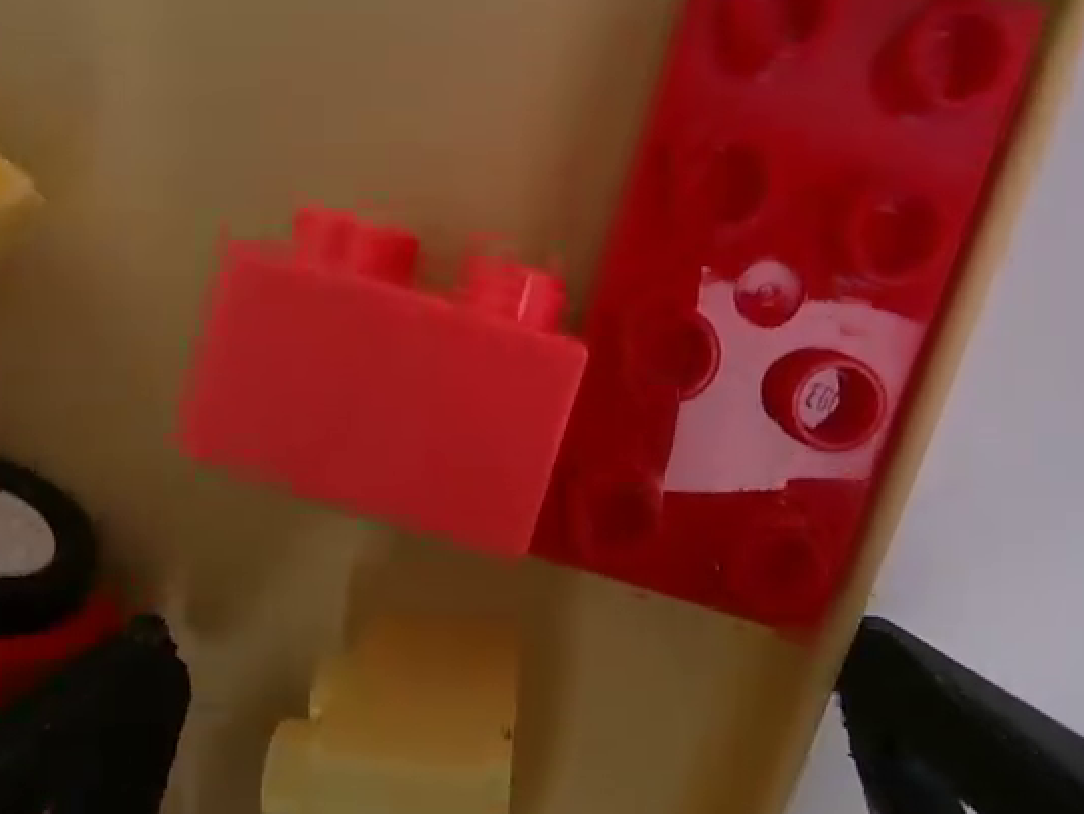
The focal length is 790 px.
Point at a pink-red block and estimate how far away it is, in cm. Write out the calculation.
Position in the image: (389, 399)
Endpoints: (211, 320), (566, 427)
Size in the image = sqrt((566 - 211)^2 + (427 - 320)^2) = 371 px
Physical size: about 3.1 cm
Depth = focal length * physical size / size in the image = 790 * 3.1 / 371 = 6.6 cm
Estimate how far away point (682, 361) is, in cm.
7.6
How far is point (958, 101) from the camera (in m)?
0.071
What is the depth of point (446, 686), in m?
0.083
